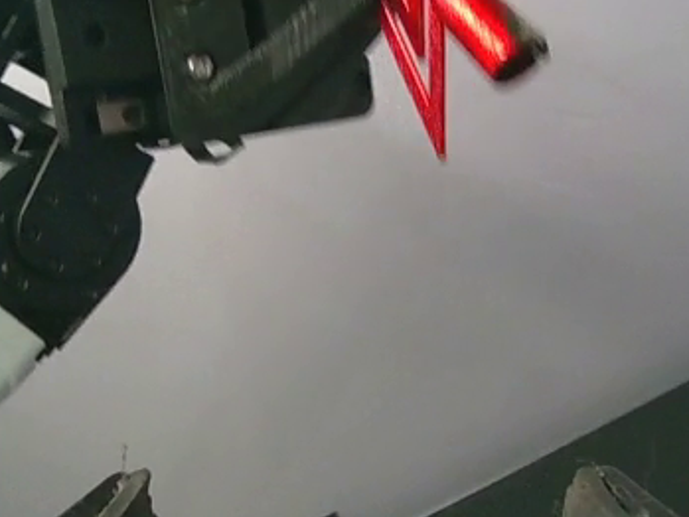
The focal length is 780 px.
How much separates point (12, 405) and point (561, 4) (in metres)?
0.569

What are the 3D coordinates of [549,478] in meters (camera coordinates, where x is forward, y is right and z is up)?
(0.672, 0.178, -0.190)

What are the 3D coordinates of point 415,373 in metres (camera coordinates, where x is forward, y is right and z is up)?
(0.713, 0.065, -0.106)

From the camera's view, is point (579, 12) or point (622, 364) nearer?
point (579, 12)

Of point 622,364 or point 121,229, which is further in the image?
point 622,364

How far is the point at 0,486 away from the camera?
66.0 centimetres

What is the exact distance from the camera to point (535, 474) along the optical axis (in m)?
0.684

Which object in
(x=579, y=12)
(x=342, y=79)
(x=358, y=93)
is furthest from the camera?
(x=579, y=12)

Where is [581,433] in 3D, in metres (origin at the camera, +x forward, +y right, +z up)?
(0.769, 0.235, -0.173)

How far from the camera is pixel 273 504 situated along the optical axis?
0.720 m

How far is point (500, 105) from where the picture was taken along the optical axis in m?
0.658

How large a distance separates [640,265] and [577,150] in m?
0.134

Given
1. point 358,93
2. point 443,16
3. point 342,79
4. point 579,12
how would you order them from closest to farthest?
1. point 443,16
2. point 342,79
3. point 358,93
4. point 579,12

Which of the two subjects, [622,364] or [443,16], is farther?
[622,364]

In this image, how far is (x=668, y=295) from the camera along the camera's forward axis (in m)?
0.746

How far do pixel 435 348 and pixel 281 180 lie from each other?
212 mm

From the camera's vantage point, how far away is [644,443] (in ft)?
2.186

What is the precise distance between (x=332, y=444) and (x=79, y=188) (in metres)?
0.490

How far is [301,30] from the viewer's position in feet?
0.603

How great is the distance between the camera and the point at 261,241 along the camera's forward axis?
0.647 metres

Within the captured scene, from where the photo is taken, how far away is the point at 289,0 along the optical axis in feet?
0.685

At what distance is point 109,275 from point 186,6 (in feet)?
0.392

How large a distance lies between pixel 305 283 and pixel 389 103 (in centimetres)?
16.8
